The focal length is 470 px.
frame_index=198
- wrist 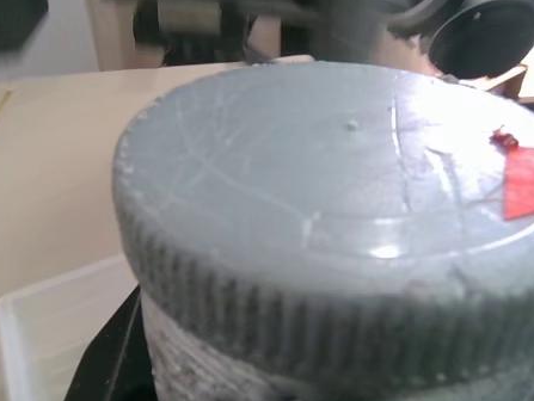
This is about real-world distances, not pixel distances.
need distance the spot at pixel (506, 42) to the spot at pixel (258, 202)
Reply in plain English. A straight line from the spot at pixel (506, 42) to the spot at pixel (258, 202) would be 10.1 inches long.
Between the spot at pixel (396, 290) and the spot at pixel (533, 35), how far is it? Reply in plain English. A straight line from the spot at pixel (533, 35) to the spot at pixel (396, 290) would be 10.4 inches long.
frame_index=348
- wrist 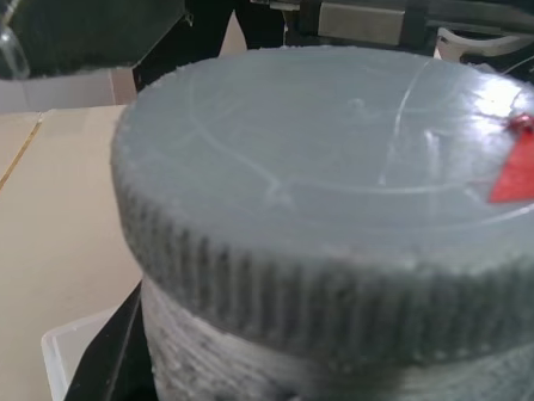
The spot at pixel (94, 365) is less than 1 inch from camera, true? no
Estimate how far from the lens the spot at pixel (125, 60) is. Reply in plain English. From the look of it, the spot at pixel (125, 60) is 2.9 inches from the camera.
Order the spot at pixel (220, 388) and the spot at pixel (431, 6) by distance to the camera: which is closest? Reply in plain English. In the depth comparison of the spot at pixel (220, 388) and the spot at pixel (431, 6), the closer one is the spot at pixel (220, 388).
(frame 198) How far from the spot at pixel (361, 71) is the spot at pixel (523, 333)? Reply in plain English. The estimated distance from the spot at pixel (361, 71) to the spot at pixel (523, 333) is 1.6 inches.
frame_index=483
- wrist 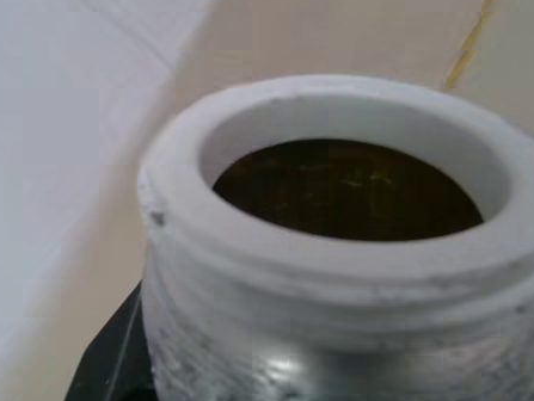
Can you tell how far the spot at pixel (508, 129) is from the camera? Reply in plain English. From the viewpoint of this photo, the spot at pixel (508, 129) is 2.5 inches away.
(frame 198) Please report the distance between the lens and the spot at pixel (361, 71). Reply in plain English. The camera sees the spot at pixel (361, 71) at a depth of 2.8 inches.
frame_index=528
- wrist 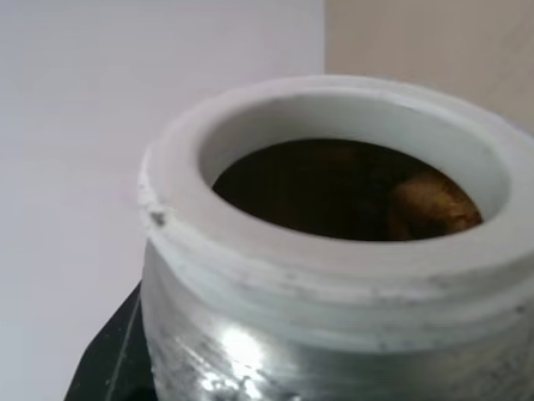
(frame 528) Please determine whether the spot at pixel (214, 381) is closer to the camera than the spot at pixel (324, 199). yes
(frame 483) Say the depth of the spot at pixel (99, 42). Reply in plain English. From the lens, the spot at pixel (99, 42) is about 18.4 inches away.
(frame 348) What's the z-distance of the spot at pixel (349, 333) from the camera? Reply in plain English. The camera is separated from the spot at pixel (349, 333) by 1.9 inches.
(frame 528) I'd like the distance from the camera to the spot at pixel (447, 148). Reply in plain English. The spot at pixel (447, 148) sits 2.5 inches from the camera.
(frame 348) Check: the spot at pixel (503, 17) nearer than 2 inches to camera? no
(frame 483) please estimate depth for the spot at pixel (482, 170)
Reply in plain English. The distance from the camera to the spot at pixel (482, 170) is 2.4 inches.
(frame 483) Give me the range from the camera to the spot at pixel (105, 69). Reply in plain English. The distance from the camera to the spot at pixel (105, 69) is 18.6 inches.
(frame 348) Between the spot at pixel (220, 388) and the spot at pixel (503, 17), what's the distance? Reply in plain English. Measured in 3D, the distance from the spot at pixel (220, 388) to the spot at pixel (503, 17) is 3.0 inches.
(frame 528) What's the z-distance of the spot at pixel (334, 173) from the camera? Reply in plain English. The photo places the spot at pixel (334, 173) at a depth of 2.7 inches.
